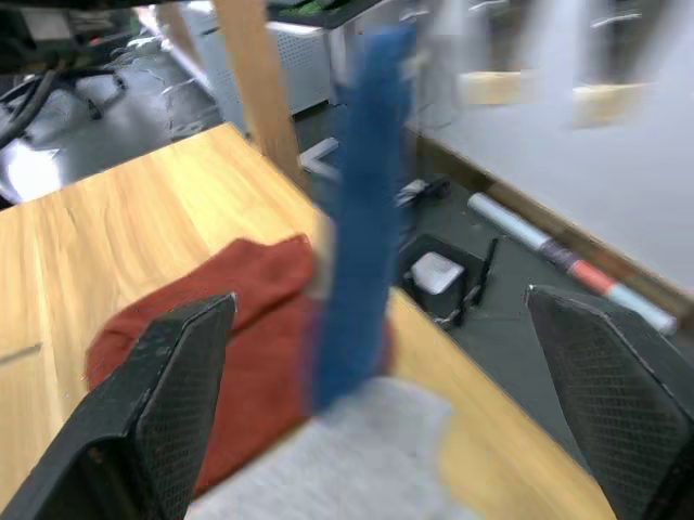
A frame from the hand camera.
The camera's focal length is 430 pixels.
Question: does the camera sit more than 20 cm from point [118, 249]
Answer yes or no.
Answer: yes

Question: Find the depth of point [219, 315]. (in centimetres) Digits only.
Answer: 8.9

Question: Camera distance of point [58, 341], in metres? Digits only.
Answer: 0.336

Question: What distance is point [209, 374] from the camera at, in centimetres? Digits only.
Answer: 8.3

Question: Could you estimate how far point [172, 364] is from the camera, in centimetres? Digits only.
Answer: 6.8

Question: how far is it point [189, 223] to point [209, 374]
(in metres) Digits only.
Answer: 0.355

